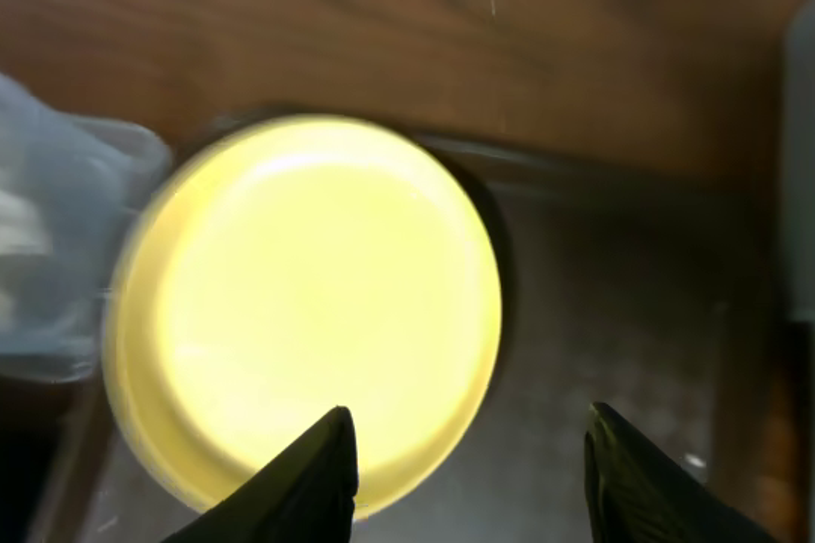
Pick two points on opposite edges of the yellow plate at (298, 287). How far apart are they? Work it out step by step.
Actual span ≈ 19.7 cm
Opposite edges: (109, 304), (511, 326)
Span in the image = √((511 - 109)² + (326 - 304)²) = 403 px
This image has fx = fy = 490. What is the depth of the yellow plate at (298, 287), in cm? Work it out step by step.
Depth = focal length × actual span / span in the image = 490 × 19.7 / 403 = 24.0 cm
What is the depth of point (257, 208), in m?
0.252
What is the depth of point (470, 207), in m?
0.220
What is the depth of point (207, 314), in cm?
24.6
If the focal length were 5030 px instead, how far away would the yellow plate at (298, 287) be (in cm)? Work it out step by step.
Depth = focal length × actual span / span in the image = 5030 × 19.7 / 403 = 245.9 cm
